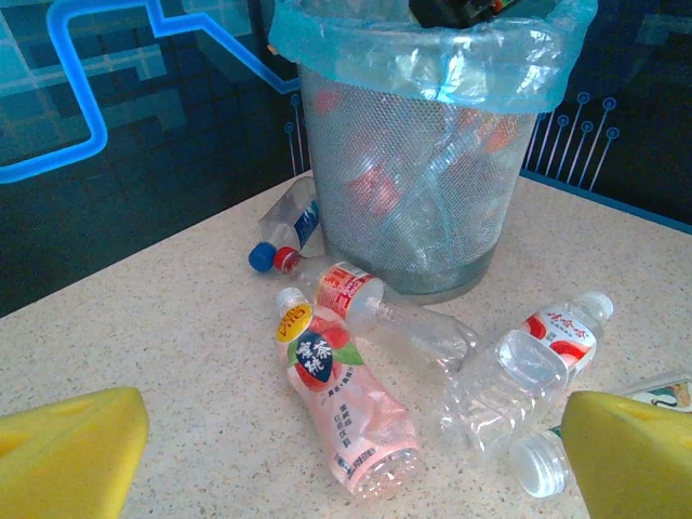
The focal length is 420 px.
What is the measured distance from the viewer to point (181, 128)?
0.541 m

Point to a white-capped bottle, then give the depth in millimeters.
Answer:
[530,368], 345 millimeters

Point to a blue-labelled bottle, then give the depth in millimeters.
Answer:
(294,222), 525 millimeters

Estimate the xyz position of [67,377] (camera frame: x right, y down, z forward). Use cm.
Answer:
(-27.6, 11.8, 41.2)

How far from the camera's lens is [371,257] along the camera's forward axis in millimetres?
447

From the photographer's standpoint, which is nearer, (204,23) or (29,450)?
(29,450)

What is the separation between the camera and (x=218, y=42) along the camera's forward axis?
52.9 cm

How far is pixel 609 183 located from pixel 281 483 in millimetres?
637

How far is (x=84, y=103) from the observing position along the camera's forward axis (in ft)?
1.481

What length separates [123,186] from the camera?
518 millimetres

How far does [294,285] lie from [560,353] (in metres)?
0.293

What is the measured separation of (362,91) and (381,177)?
81mm

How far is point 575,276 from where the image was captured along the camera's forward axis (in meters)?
0.509

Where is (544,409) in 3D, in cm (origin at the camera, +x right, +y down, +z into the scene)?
(16.6, 12.6, 34.9)

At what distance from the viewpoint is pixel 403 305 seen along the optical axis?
415 millimetres

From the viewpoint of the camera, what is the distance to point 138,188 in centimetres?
53.4

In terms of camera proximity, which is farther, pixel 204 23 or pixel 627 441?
pixel 204 23

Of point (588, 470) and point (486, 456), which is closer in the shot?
point (588, 470)

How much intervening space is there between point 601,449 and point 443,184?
12.42 inches

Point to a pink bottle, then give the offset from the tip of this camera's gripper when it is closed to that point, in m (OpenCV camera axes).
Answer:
[346, 400], offset (-0.001, 0.073, 0.225)

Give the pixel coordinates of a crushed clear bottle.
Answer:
(406,324)
